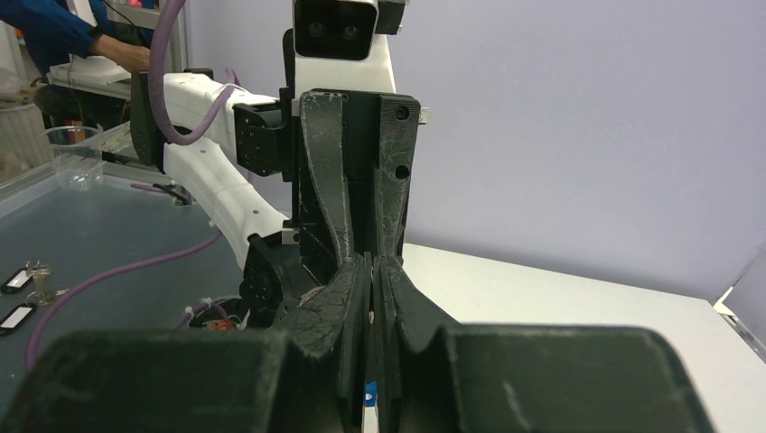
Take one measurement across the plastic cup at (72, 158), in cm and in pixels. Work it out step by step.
Real size: about 10.9 cm
Opposite edges: (72, 126), (72, 188)
Size in the image = 188 - 126 = 62 px
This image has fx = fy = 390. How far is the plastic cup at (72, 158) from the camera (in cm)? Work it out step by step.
Depth = focal length * real size / size in the image = 390 * 10.9 / 62 = 68.6 cm
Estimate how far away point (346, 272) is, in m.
0.13
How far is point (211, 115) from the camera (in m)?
0.38
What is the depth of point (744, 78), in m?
0.56
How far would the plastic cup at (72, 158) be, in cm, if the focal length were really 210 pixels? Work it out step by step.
Depth = focal length * real size / size in the image = 210 * 10.9 / 62 = 36.9 cm
